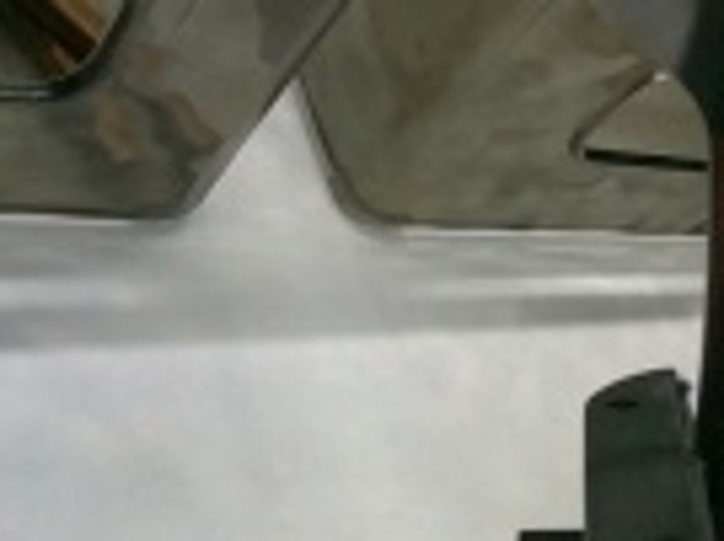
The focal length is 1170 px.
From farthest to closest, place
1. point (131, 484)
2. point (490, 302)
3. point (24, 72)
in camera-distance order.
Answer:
point (490, 302) → point (24, 72) → point (131, 484)

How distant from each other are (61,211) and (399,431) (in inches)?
2.73

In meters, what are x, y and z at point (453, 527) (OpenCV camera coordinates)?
(0.017, 0.048, 0.215)

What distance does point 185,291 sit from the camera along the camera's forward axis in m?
0.216

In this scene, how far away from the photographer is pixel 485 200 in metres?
0.252

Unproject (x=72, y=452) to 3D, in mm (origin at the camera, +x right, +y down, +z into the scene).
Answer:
(-43, 28, 188)

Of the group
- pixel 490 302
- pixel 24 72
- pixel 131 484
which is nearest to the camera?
pixel 131 484

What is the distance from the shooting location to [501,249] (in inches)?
10.49

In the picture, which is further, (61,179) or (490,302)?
(490,302)

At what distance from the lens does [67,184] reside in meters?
0.204

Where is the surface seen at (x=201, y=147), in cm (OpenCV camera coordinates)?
(-2.5, -2.0, 20.4)

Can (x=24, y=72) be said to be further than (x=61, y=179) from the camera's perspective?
Yes

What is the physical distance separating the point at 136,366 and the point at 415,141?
0.221 feet

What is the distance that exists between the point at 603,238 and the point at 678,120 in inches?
1.96

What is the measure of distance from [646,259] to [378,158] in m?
0.091

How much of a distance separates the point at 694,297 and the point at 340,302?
0.361ft

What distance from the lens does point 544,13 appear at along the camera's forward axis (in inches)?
7.91

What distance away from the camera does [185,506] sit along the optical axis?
0.192 metres

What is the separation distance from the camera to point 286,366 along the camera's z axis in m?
0.218

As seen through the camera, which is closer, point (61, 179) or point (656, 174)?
point (61, 179)

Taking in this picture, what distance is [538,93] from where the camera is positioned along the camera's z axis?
0.719 feet

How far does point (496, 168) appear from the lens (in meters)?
0.240
